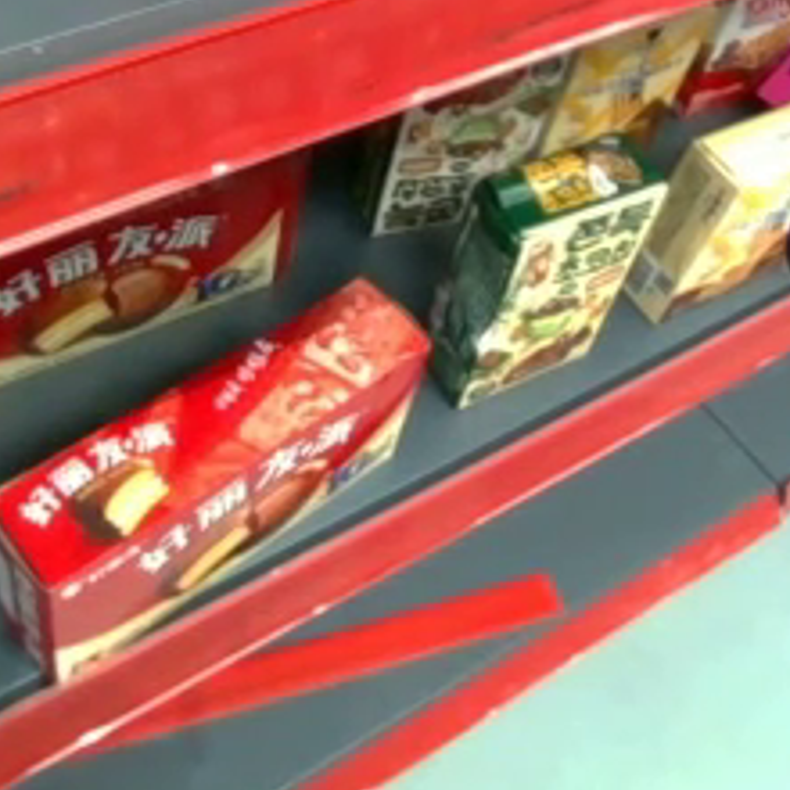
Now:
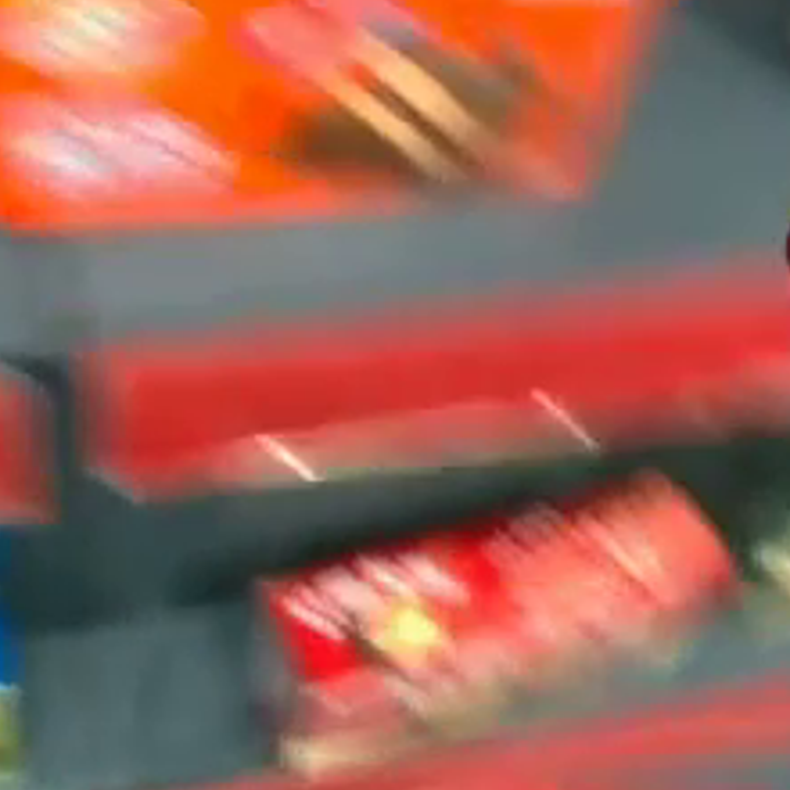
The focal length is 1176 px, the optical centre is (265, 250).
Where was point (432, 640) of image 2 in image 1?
[162, 495]
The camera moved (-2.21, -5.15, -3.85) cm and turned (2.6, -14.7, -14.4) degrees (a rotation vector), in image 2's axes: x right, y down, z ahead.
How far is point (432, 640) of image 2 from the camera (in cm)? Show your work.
In image 1: (162, 495)
Lens distortion: small
With the camera's turn undone = (162, 495) rotated by (-2.6, 14.7, 14.4) degrees = (397, 556)
Parallax in y = 556 − 640 = -84 px
Pixels from centre = 556 − 250 = 306 px
Depth = (focal length × move down − pixels from centre × move ahead) / parallax = (1176 × (-5.15) − 306 × (-3.85)) / (-84) = (-6056.4 − (-1178.1)) / (-84) = -4878.3 / (-84) = 58.1 cm
